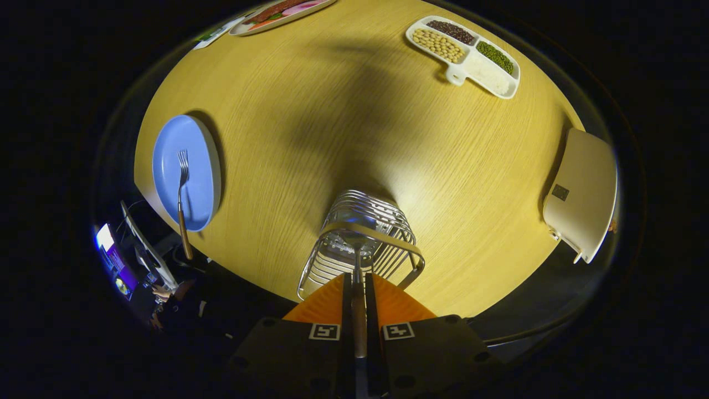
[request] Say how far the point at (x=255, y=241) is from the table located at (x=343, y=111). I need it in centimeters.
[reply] 22.9
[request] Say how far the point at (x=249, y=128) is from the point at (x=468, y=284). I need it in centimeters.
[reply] 41.9
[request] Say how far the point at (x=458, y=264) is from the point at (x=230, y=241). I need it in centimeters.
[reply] 35.7
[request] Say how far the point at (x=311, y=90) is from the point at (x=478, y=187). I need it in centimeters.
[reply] 22.3
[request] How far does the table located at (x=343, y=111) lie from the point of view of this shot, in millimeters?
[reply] 157
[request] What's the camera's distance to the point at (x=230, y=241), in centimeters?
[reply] 23.7
